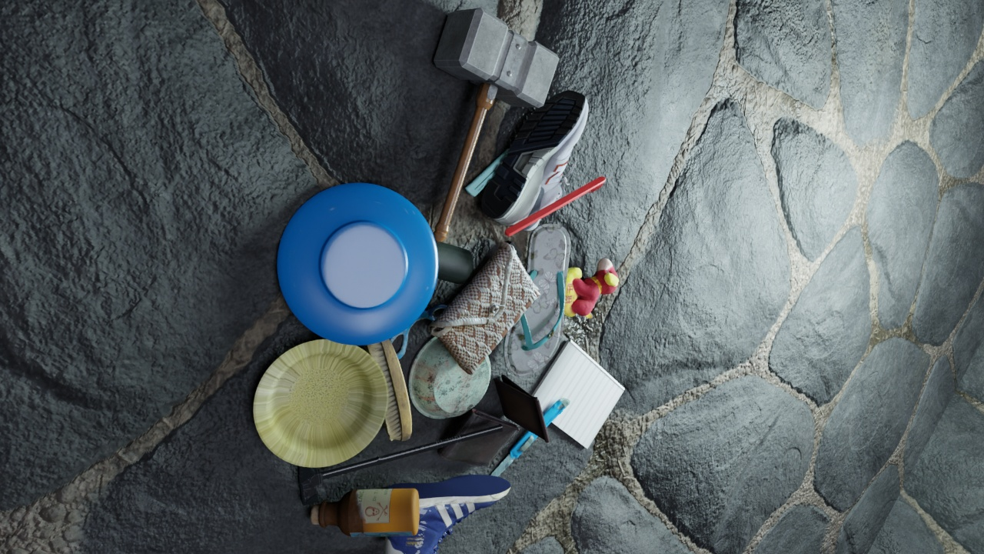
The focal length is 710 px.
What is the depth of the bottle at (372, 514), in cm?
105.3
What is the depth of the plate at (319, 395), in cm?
99.6
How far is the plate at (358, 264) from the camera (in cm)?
96.6
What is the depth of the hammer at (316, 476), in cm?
108.0
